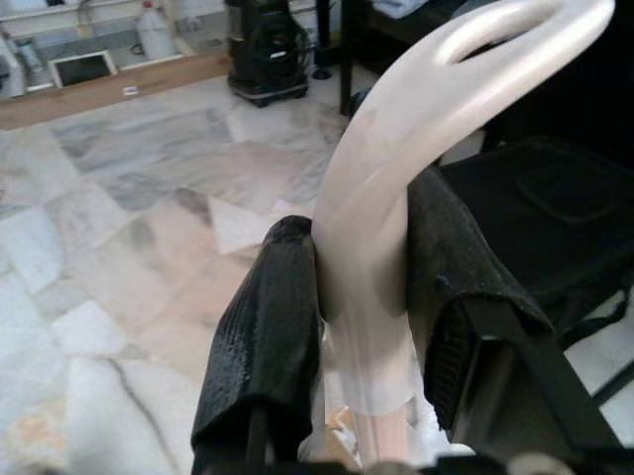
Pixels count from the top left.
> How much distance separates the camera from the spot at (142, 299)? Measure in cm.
100.1 centimeters.
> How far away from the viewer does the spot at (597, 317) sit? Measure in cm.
91.0 centimeters.
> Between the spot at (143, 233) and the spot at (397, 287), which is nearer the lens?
The spot at (397, 287).
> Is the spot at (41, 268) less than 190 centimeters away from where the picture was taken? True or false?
True.
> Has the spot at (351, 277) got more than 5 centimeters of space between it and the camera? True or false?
True.
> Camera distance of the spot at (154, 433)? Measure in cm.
78.9 centimeters.
